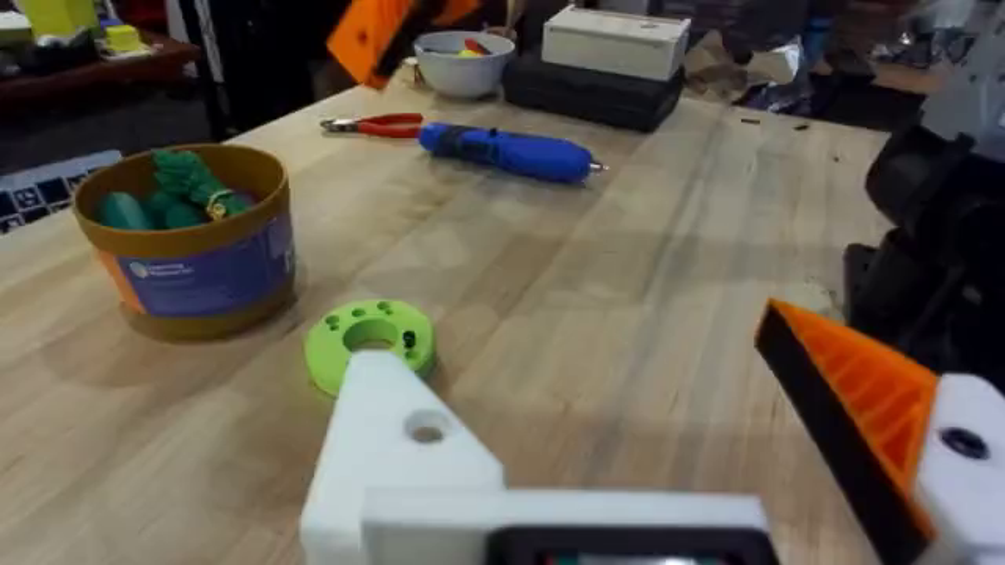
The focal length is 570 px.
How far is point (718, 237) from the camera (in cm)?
56.4
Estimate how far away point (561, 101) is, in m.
0.82
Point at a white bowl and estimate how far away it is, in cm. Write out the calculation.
Location: (459, 65)
Opposite edges: (416, 64), (506, 64)
Span in pixels = 506 - 416 = 90 px
Physical span ≈ 13.1 cm
Depth = focal length × physical span / span in pixels = 570 × 13.1 / 90 = 83.0 cm
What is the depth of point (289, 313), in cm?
44.6
